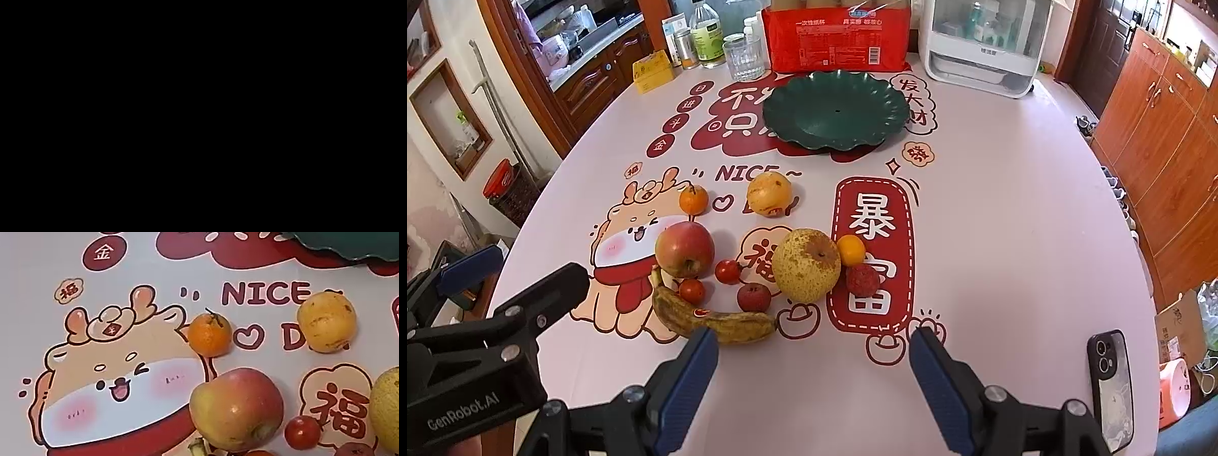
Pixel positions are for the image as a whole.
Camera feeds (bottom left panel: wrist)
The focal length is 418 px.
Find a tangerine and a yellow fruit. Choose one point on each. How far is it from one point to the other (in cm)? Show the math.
Tangerine: at (208, 333), depth ≈ 36.1 cm
Yellow fruit: at (327, 320), depth ≈ 34.6 cm
Offset in the image plane ≈ 10.1 cm
Depth offset = 36.1 − 34.6 = 1.5 cm
Distance = √(offset in the image plane² + depth offset²) = √(10.1² + 1.5²) = 10.2 cm
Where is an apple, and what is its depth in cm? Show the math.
Position in the image: (235, 410)
Opposite edges: (197, 430), (280, 391)
Apparent size = √((280 − 197)² + (430 − 391)²) = 92 px
Physical size ≈ 6.8 cm
Depth = focal length × physical size / apparent size = 418 × 6.8 / 92 = 30.9 cm
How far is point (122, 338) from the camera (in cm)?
39.9
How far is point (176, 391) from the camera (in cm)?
36.3
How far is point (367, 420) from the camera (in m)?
0.342
